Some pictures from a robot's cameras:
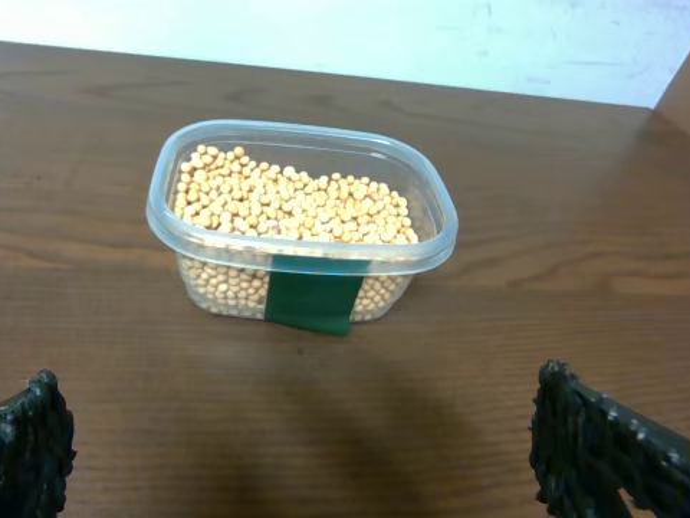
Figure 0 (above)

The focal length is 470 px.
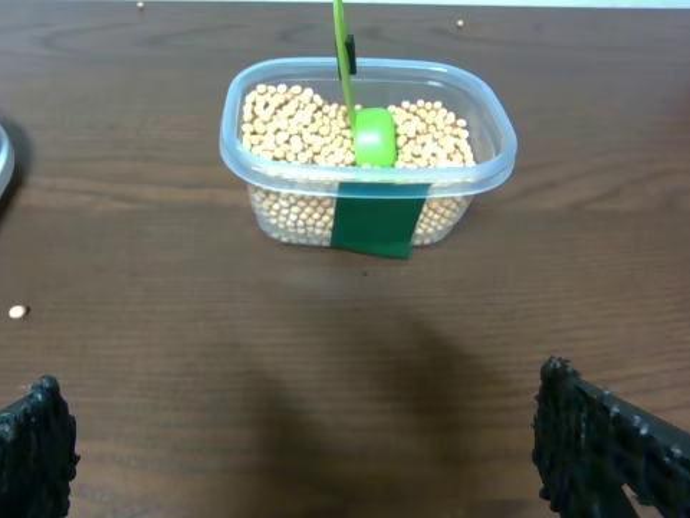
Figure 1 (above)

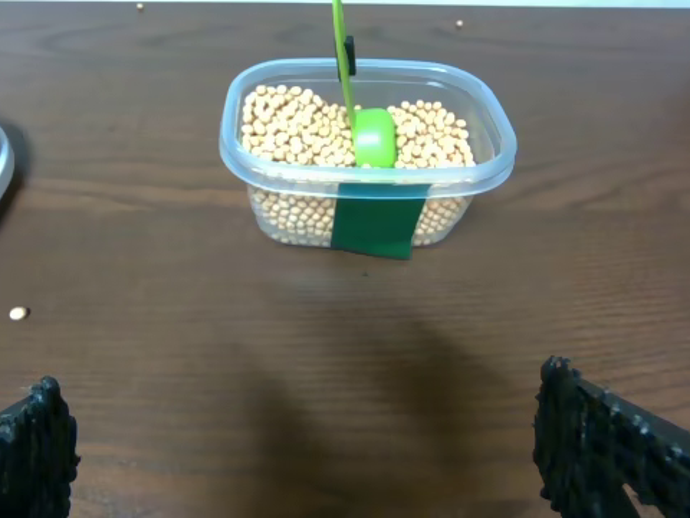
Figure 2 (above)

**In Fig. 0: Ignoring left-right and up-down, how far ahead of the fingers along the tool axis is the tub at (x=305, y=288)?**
136 millimeters.

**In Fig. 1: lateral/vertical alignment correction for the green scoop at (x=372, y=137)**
Right by 46 millimeters / up by 20 millimeters.

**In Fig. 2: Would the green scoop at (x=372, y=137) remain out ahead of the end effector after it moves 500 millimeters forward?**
No.

